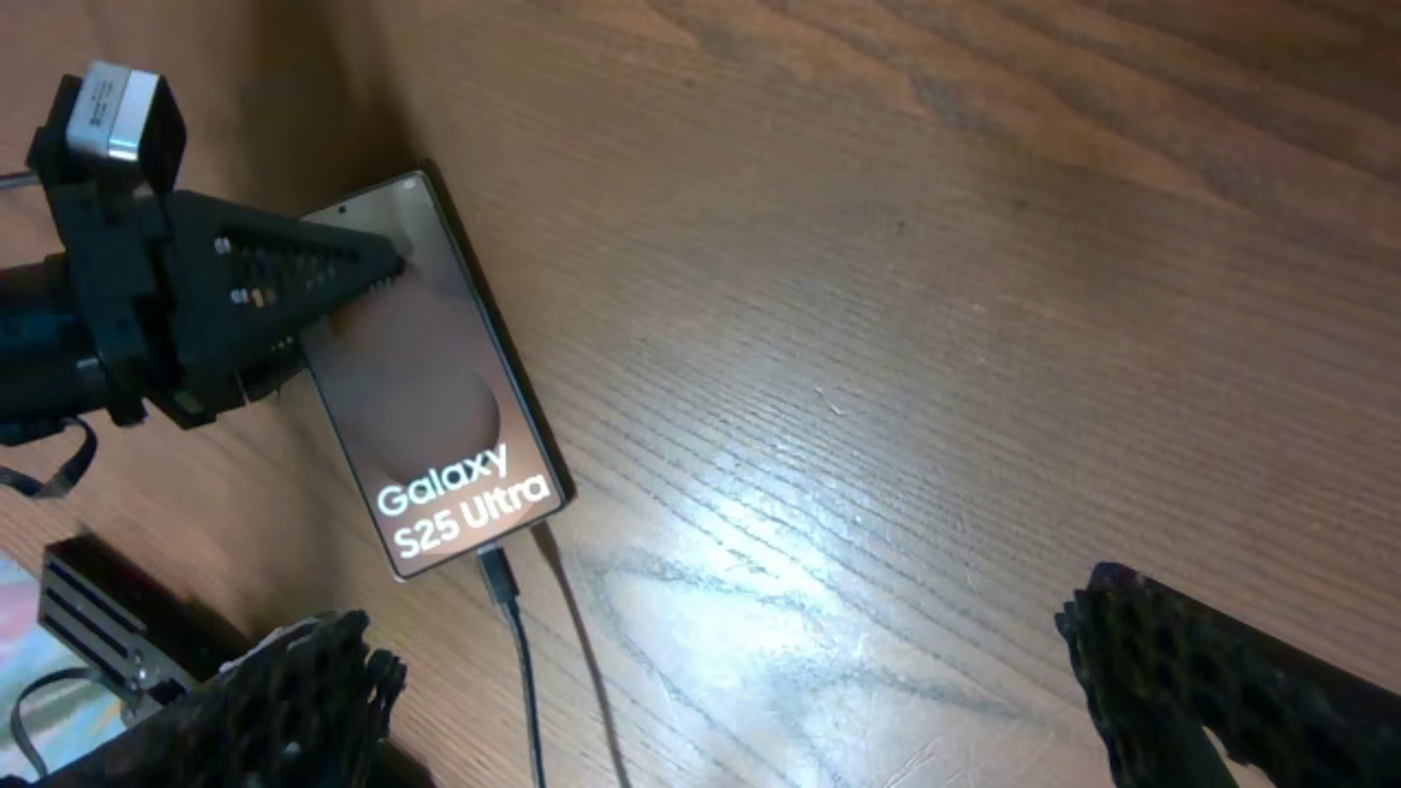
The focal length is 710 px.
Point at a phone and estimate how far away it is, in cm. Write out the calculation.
Location: (449, 449)
Edges: (343, 202), (489, 542)
Size in the image = √((489 − 343)² + (542 − 202)²) = 370 px
Actual size ≈ 16.2 cm
Distance = focal length × actual size / size in the image = 710 × 16.2 / 370 = 31.1 cm
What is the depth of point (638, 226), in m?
0.283
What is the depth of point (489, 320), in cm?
30.8
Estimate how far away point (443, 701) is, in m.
0.363
